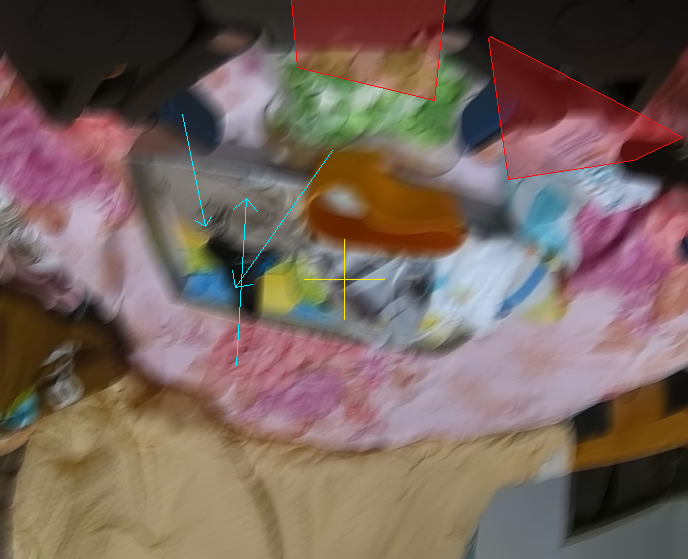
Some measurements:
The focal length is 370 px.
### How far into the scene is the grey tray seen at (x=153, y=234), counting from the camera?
~328 mm

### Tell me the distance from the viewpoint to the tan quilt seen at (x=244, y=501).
~685 mm

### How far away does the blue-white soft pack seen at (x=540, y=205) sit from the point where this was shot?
~206 mm

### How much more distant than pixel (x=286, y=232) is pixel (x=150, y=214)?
~43 mm

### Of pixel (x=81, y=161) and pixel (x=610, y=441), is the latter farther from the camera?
Yes

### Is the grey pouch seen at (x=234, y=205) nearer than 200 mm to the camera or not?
No

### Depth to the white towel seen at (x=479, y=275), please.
~257 mm

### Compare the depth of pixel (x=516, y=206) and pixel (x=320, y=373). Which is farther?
Pixel (x=320, y=373)

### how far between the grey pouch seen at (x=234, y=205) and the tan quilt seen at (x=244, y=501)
~695 mm

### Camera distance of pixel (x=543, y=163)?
~204 mm

